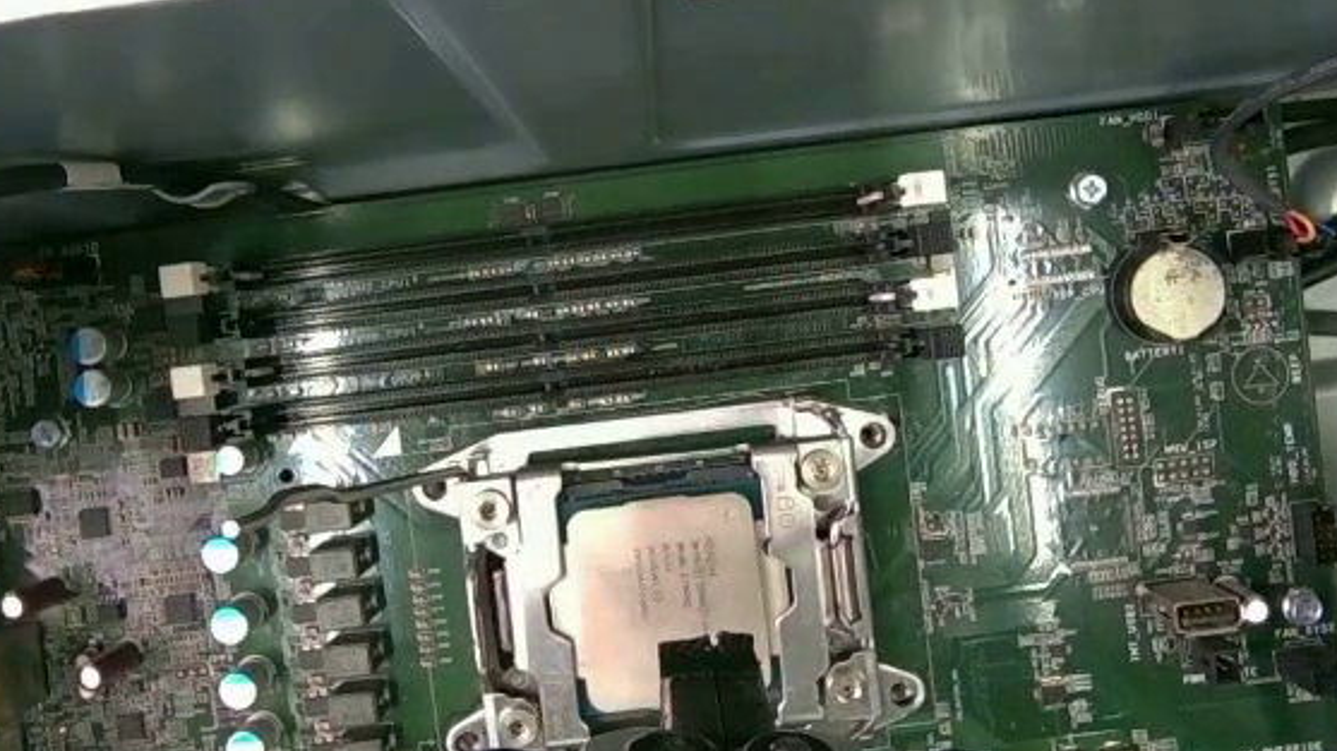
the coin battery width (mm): 23
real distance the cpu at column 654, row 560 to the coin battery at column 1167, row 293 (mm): 120
